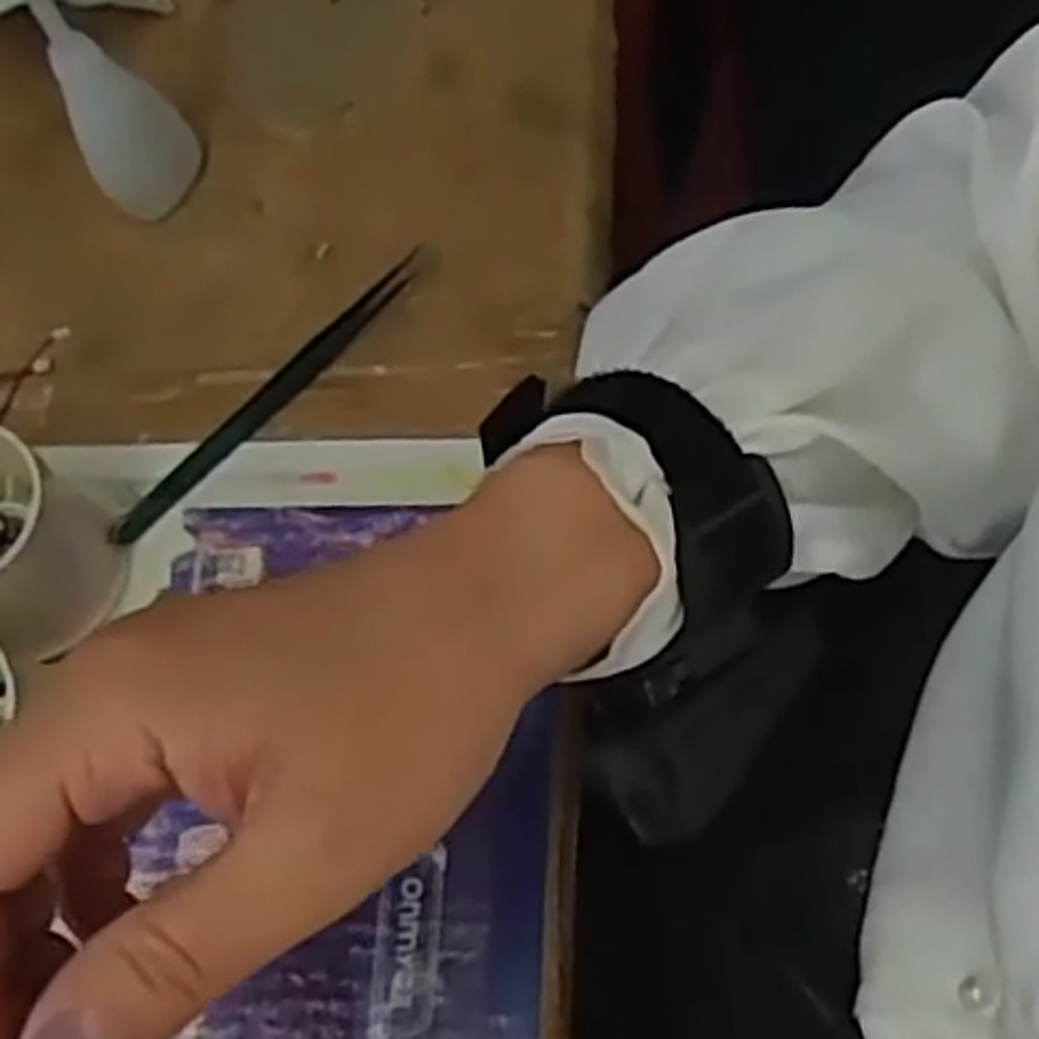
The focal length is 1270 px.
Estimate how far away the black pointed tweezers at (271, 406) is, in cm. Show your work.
Edge pixels: (114, 548), (419, 261)
Real size across the view ≈ 12.8 cm
Size in the image = sqrt((419 - 114)^2 + (548 - 261)^2) = 419 px
Depth = focal length * real size / size in the image = 1270 * 12.8 / 419 = 38.8 cm
